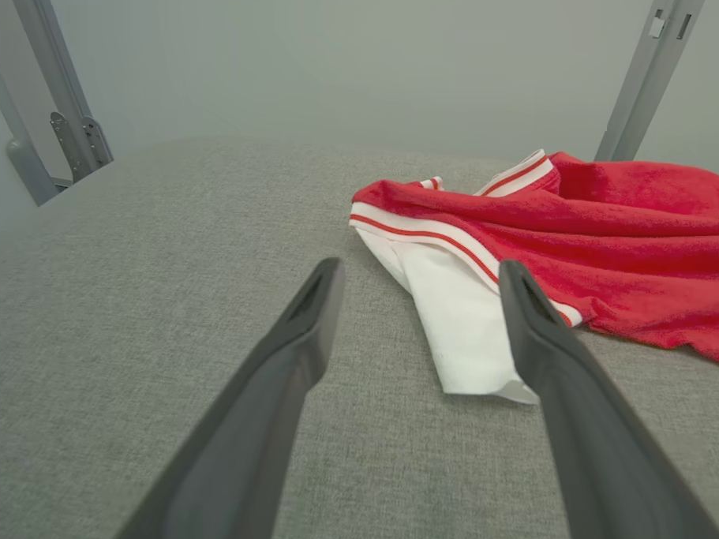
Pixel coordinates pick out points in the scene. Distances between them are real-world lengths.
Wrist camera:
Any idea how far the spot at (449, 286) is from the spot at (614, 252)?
Roughly 10.5 cm.

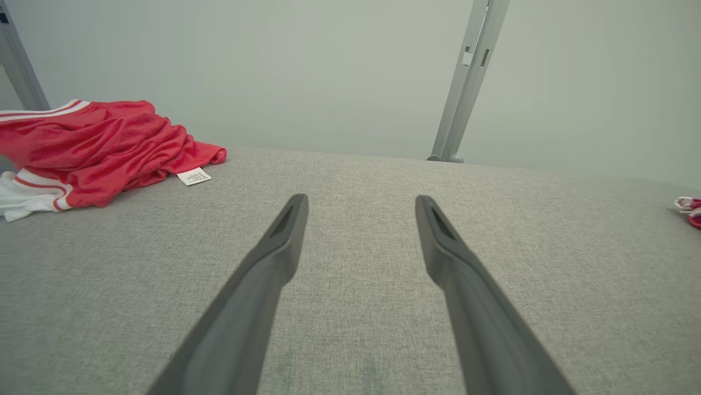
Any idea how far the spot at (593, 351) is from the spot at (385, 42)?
Roughly 57.8 cm.

